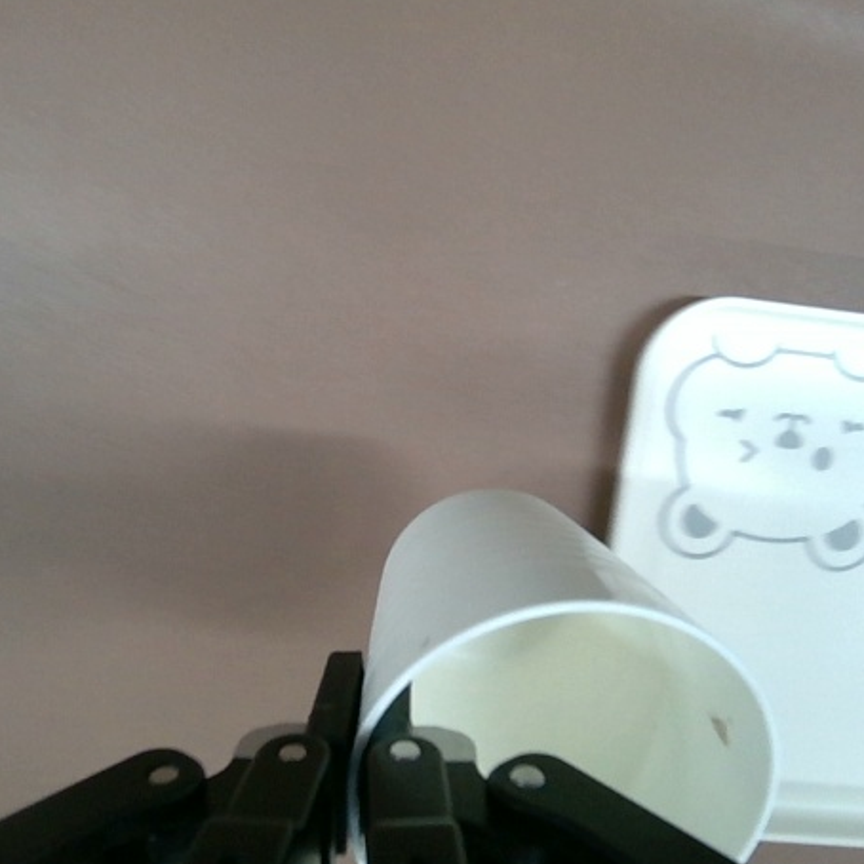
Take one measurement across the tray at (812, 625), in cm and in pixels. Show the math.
Actual span ≈ 22.1 cm
Endpoints: (812, 309), (812, 842)
Span in the image = 842 - 309 = 533 px
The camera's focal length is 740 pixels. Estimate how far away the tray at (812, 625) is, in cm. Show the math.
Distance from the camera = focal length · actual span / span in the image = 740 · 22.1 / 533 = 30.7 cm
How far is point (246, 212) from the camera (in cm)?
26.8
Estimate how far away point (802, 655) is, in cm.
30.4
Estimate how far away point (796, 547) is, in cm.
29.7
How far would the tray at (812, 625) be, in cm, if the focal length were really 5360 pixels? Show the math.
Distance from the camera = focal length · actual span / span in the image = 5360 · 22.1 / 533 = 222.2 cm
